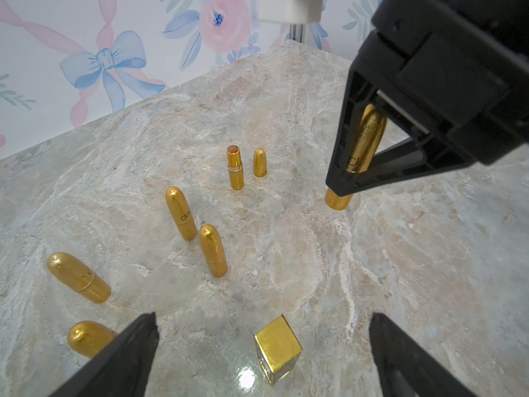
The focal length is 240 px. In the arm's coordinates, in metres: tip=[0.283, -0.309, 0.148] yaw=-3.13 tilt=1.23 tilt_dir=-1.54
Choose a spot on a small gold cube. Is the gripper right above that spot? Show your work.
Small gold cube: pixel (279, 348)
Going straight down, the gripper lands at: (268, 358)
Offset right in the picture ≈ 0.007 m
Offset up in the picture ≈ 0.006 m
Picture right, in the arm's axes = (cos(yaw), sin(yaw)) = (cos(-3.13), sin(-3.13)) = (-1.000, -0.012)
Picture up, in the arm's axes = (-sin(yaw), cos(yaw)) = (0.012, -1.000)
Move = offset right * picture right + offset up * picture up = 0.007 * (-1.000, -0.012) + 0.006 * (0.012, -1.000) = (-0.007, -0.006) m
New position = tip + move = (0.283, -0.309) + (-0.007, -0.006) = (0.276, -0.315) m
Distance to move = sqrt((-0.007)^2 + (-0.006)^2) = 0.009 m
Lined up (within 0.02 m)? 0.009 < 0.02, so yes
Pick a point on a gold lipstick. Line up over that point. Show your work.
Gold lipstick: pixel (177, 203)
Going straight down, the gripper lands at: (268, 358)
Offset right in the picture ≈ -0.091 m
Offset up in the picture ≈ 0.125 m
Picture right, in the arm's axes = (cos(yaw), sin(yaw)) = (cos(-3.13), sin(-3.13)) = (-1.000, -0.012)
Picture up, in the arm's axes = (-sin(yaw), cos(yaw)) = (0.012, -1.000)
Move = offset right * picture right + offset up * picture up = -0.091 * (-1.000, -0.012) + 0.125 * (0.012, -1.000) = (0.092, -0.124) m
New position = tip + move = (0.283, -0.309) + (0.092, -0.124) = (0.375, -0.433) m
Distance to move = sqrt(0.092^2 + (-0.124)^2) = 0.154 m
Already lined up (within 0.02 m)? 0.154 >= 0.02, so no
